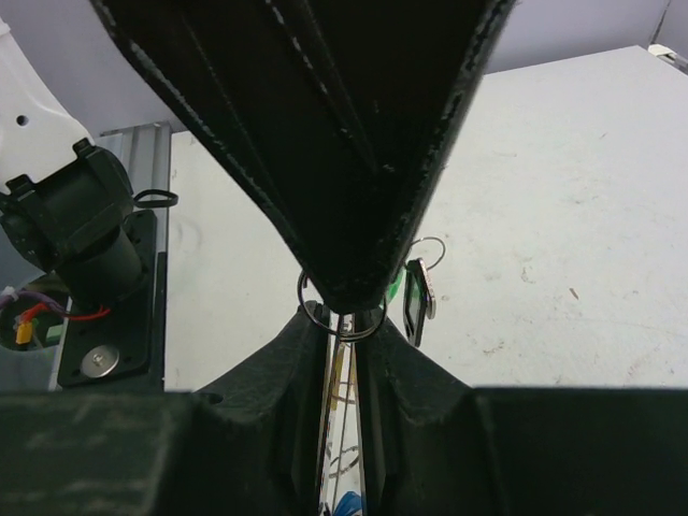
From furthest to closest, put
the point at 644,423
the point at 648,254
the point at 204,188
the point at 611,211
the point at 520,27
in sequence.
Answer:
the point at 520,27 → the point at 204,188 → the point at 611,211 → the point at 648,254 → the point at 644,423

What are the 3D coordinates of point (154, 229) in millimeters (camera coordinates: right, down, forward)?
(-195, -29, 481)

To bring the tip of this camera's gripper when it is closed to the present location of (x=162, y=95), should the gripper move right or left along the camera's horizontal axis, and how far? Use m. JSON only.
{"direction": "left", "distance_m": 0.030}

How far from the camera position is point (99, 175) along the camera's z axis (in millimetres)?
335

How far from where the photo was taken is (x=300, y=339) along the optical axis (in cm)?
11.0

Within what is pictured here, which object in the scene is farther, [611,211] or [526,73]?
[526,73]

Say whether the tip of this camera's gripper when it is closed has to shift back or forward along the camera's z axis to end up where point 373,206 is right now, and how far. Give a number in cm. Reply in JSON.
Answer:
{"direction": "back", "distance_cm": 6.2}

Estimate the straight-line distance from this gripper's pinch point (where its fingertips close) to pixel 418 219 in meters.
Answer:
0.066

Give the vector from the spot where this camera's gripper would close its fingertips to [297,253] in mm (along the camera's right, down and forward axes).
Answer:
(-9, -19, -51)

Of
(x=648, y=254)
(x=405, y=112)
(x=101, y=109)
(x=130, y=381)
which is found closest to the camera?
(x=405, y=112)

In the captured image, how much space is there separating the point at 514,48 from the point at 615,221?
353mm

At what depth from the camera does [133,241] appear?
1.536 feet

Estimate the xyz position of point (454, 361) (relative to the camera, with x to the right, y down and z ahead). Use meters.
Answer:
(0.085, 0.080, 0.360)

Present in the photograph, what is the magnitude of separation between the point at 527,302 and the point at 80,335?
1.241ft

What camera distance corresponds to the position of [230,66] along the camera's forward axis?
78 mm

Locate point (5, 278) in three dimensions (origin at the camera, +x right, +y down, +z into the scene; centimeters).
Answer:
(-33.1, 2.0, 45.7)

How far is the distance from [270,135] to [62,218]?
0.300 m

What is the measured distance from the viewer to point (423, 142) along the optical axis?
78mm

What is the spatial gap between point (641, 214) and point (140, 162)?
566mm

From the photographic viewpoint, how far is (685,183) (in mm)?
481

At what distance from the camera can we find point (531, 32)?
66.4 cm

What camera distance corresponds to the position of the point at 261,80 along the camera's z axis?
0.078 metres

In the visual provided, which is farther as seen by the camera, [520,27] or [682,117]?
[520,27]

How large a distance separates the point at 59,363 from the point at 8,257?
17.4 centimetres

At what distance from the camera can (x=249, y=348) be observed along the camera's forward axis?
1.242ft

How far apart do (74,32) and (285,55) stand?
0.597 meters

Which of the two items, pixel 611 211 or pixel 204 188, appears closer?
pixel 611 211
